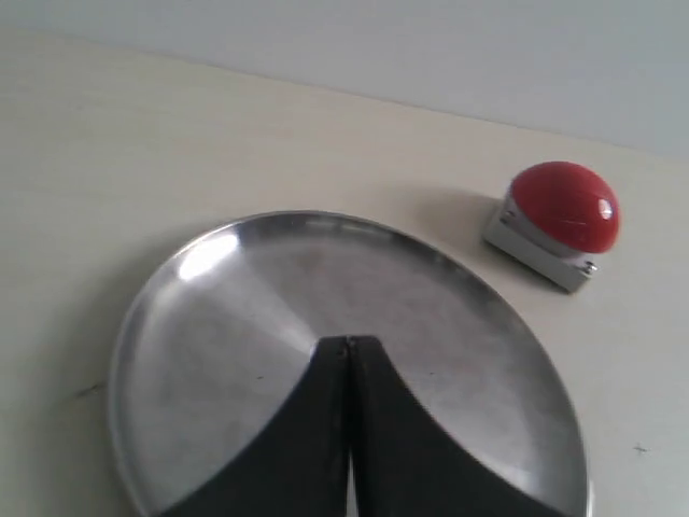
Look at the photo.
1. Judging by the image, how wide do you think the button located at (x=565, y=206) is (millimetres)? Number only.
86
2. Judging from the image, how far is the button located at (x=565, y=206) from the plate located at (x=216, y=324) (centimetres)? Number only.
26.1
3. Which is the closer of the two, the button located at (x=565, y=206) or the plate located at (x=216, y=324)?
plate
